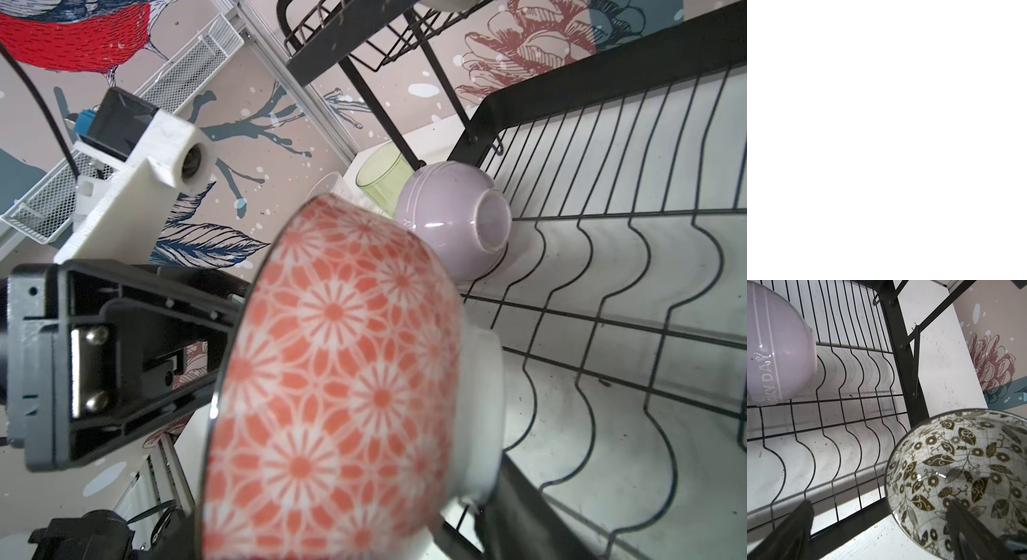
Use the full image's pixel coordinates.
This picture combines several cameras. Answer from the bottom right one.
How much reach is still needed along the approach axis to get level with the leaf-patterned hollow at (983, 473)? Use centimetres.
4.5
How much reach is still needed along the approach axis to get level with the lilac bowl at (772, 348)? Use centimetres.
7.7
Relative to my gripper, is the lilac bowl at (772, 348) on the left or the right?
left
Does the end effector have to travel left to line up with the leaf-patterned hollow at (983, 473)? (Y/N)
N
